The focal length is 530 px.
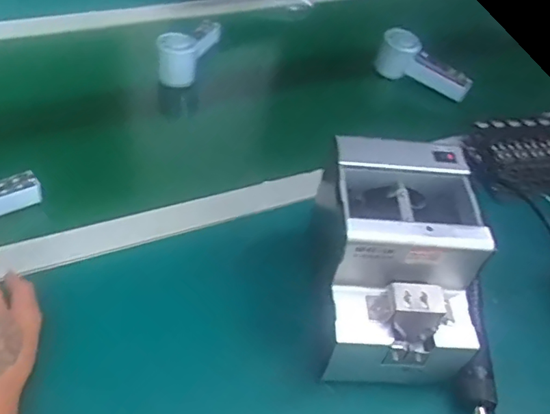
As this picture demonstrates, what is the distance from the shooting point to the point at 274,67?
0.936 m

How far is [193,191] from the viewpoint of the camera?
1345 millimetres

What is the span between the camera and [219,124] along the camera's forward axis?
3.778 feet

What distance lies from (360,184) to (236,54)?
0.567 m

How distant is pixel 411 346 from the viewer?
0.438m

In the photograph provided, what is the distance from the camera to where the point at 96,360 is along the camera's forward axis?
1.730 feet

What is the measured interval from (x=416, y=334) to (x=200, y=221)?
289 mm

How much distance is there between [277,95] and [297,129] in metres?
0.084

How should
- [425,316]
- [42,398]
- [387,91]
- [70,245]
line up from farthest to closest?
[387,91] → [70,245] → [42,398] → [425,316]

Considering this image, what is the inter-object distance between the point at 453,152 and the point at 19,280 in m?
0.412

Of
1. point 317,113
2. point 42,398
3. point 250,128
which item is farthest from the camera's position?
point 250,128

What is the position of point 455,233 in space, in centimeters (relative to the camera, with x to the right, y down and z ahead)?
(14.5, 2.1, 42.4)

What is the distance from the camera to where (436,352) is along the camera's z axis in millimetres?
437

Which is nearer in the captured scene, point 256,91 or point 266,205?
point 266,205

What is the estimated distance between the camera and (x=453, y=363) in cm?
44.7

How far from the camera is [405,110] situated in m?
0.807

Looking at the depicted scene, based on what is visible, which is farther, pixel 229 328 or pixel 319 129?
pixel 319 129

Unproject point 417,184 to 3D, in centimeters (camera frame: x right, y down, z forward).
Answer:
(12.9, -2.0, 48.0)

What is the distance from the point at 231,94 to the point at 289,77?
0.569 ft

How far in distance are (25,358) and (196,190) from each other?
36.13 inches

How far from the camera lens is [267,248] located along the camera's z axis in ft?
1.963

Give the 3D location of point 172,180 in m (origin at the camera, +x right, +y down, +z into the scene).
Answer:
(-0.254, -0.065, 1.316)
